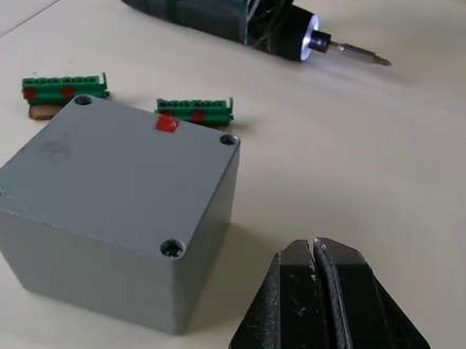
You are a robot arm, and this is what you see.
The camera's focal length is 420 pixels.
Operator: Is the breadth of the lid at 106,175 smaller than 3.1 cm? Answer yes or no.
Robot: No
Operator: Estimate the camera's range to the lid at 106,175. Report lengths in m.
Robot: That's 0.156 m.
